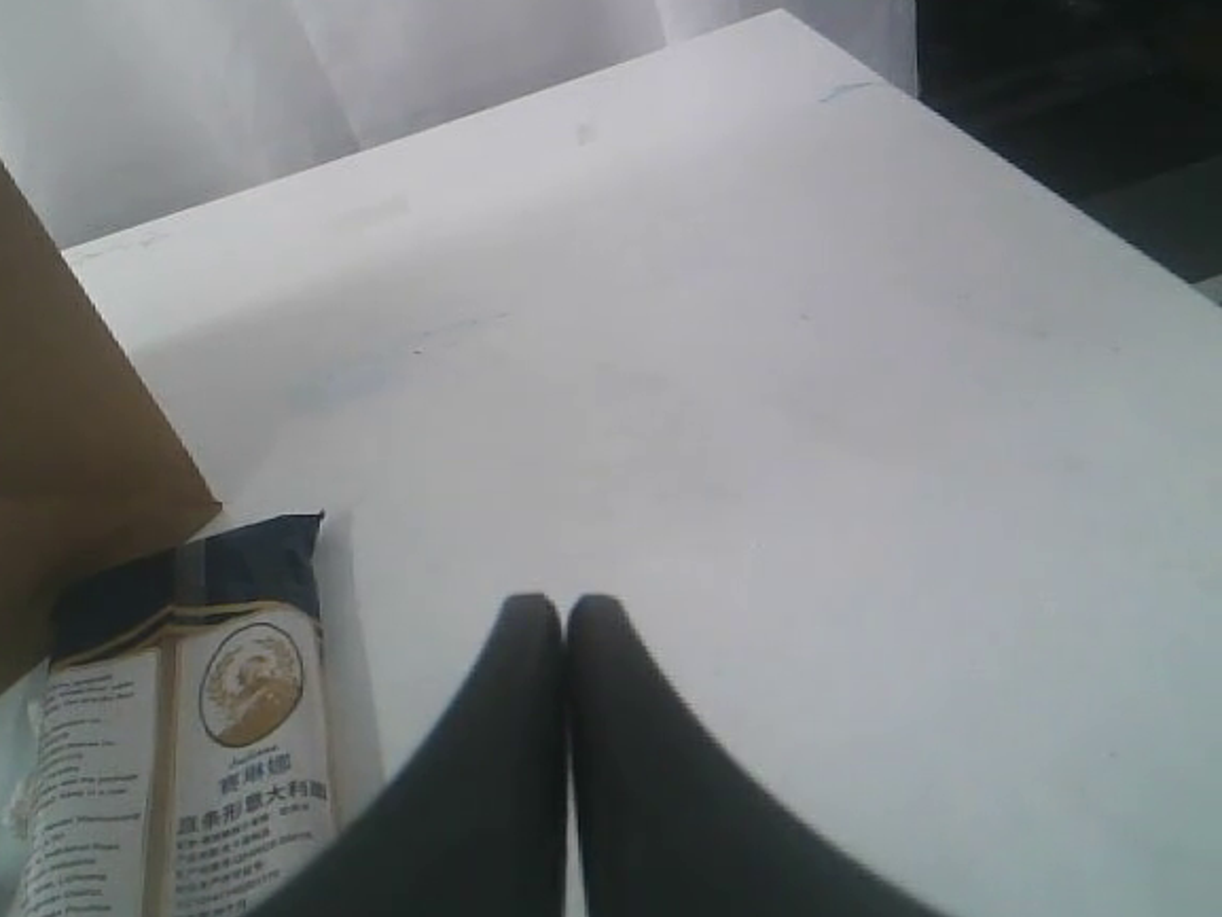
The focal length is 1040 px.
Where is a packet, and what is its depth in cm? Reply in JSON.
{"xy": [185, 801], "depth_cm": 28.0}
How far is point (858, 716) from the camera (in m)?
0.28
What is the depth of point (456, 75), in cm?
73.0
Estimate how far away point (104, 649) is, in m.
0.33
